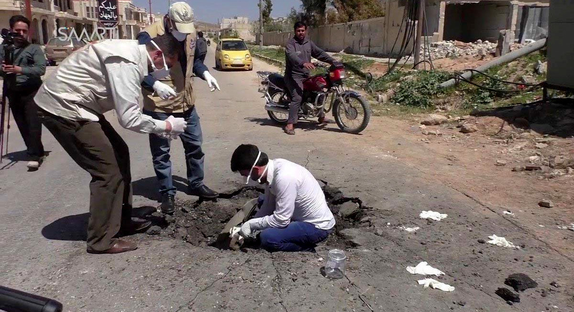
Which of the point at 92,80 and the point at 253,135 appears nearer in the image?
the point at 92,80

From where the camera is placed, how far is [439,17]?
75.1 ft

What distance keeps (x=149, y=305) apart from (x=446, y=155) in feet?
16.5

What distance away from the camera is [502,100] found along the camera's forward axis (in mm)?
9641

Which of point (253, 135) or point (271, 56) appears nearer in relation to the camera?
point (253, 135)

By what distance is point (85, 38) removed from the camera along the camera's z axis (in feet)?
95.3

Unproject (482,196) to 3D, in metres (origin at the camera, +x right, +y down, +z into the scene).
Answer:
(2.11, 0.44, 4.94)

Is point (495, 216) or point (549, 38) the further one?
point (549, 38)

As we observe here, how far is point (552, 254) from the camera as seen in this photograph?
3.65 metres

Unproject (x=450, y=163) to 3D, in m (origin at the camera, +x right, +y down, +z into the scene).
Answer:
(2.23, 0.10, 6.27)

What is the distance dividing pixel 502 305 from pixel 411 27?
13929 mm

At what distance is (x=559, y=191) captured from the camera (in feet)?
16.5

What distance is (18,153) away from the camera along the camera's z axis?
6977 mm

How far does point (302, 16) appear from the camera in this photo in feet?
146

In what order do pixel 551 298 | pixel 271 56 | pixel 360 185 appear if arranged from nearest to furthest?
pixel 551 298
pixel 360 185
pixel 271 56

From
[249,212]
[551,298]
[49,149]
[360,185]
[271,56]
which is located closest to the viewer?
[551,298]

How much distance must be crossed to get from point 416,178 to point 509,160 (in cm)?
174

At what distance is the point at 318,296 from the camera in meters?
3.04

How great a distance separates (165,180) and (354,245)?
2013mm

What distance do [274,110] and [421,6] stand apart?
7.29m

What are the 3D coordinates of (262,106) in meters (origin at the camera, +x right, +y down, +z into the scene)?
(-0.62, -1.26, 11.80)

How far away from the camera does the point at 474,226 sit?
4.17 meters

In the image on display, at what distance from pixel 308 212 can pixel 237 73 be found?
19.8m
